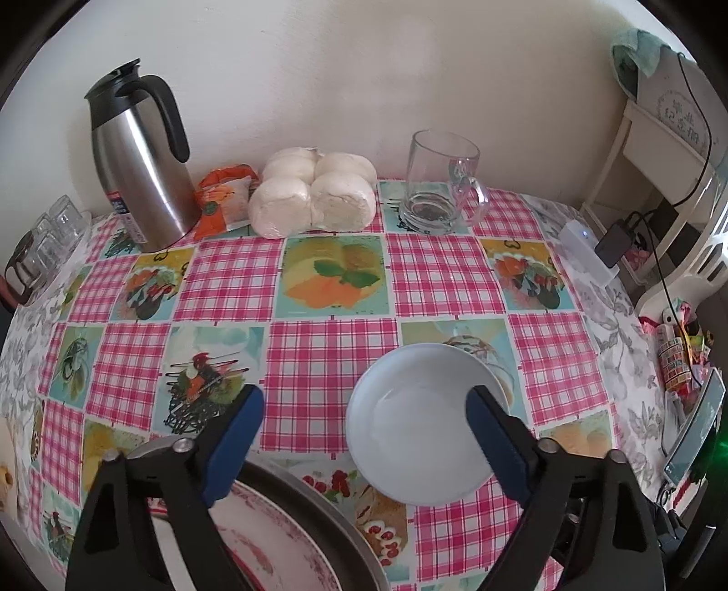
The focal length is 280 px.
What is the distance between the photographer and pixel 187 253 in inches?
12.62

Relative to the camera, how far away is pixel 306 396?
0.760 feet

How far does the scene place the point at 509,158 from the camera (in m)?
0.402

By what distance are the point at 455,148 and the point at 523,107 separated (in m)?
0.210

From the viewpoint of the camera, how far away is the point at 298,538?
129mm

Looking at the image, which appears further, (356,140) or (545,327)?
(356,140)

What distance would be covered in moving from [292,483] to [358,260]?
23.7 cm

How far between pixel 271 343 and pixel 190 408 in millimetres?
105

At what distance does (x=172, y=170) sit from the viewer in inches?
10.80

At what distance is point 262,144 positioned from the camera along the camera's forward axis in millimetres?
381

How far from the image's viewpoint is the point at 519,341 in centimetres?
26.3

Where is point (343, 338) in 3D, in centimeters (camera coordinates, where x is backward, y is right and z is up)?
(-26.2, -1.8, -2.4)

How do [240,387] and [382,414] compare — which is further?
[240,387]

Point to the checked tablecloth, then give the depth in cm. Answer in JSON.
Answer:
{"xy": [328, 364], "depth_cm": 24.8}

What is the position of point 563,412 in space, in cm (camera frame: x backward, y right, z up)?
(-22.0, 20.7, -10.2)

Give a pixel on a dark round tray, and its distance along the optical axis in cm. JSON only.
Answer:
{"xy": [328, 514], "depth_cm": 13.0}

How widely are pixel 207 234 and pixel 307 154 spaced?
168 mm

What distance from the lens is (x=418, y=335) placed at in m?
0.265

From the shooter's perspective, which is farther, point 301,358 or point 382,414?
point 301,358
